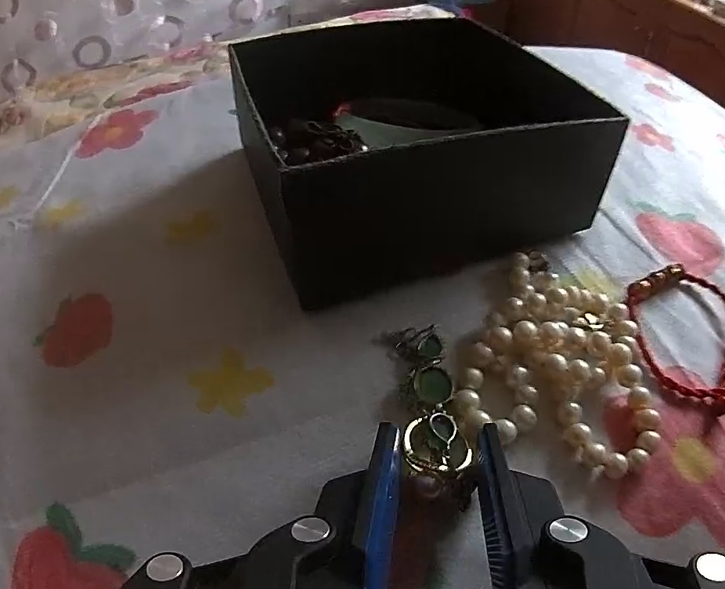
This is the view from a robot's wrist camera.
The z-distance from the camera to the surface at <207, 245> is 188 mm.
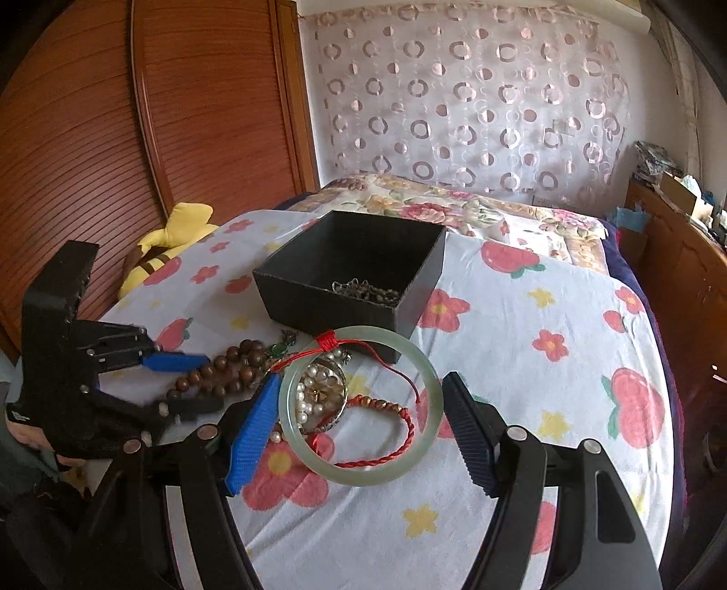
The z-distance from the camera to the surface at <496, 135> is 1461 mm.
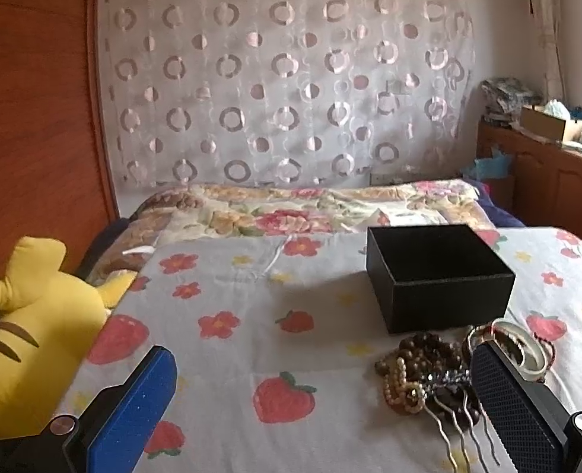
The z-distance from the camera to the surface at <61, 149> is 930 mm.
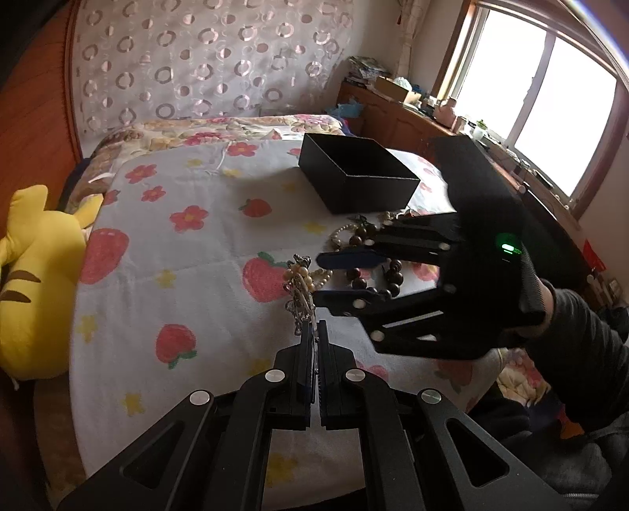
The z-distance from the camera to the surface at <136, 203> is 234 mm.
